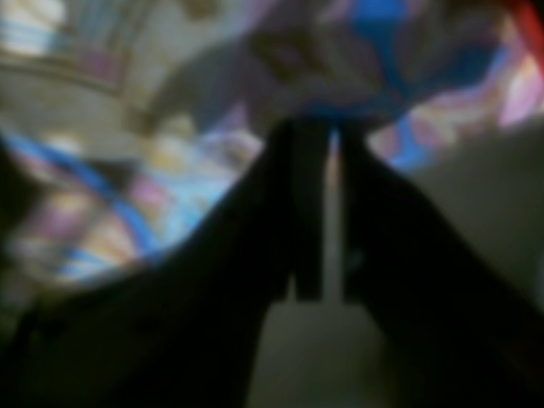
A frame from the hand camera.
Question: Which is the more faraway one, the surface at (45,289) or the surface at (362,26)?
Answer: The surface at (45,289) is further.

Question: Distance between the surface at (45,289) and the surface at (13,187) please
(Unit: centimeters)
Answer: I'd say 4.4 centimeters.

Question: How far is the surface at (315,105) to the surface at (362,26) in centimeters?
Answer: approx 2.4 centimeters

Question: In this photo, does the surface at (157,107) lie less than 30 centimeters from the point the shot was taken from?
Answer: Yes.

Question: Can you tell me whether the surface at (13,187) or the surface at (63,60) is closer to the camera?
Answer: The closer one is the surface at (63,60).

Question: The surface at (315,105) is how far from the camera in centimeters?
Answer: Roughly 11.3 centimeters from the viewpoint.

